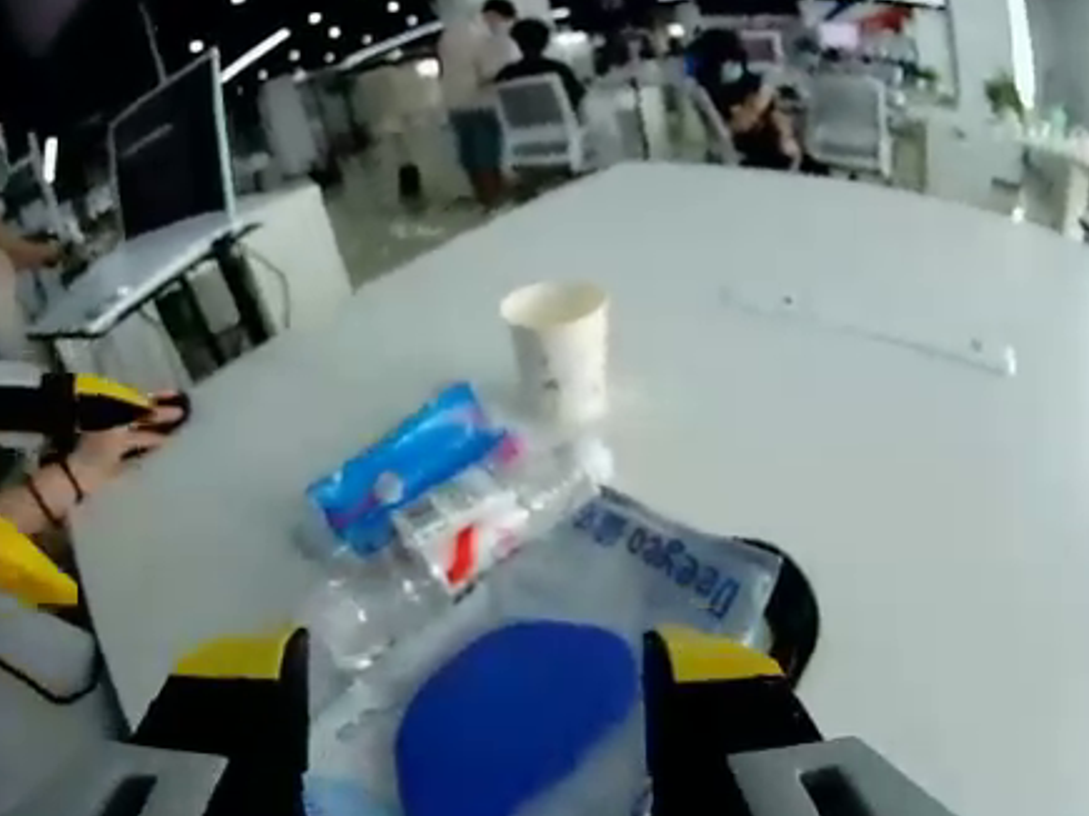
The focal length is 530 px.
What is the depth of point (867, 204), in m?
0.631
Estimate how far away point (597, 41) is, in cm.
284.4
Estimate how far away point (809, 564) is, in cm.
22.1
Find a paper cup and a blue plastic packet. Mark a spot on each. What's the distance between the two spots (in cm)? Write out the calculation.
Paper cup: pixel (562, 394), depth ~ 34.8 cm
Blue plastic packet: pixel (449, 436), depth ~ 33.3 cm
Gap in the image plane ~ 7.8 cm
Depth gap = 34.8 - 33.3 = 1.5 cm
Straight-line distance = sqrt(gap in the image plane**2 + depth gap**2) = sqrt(7.8**2 + 1.5**2) = 7.9 cm
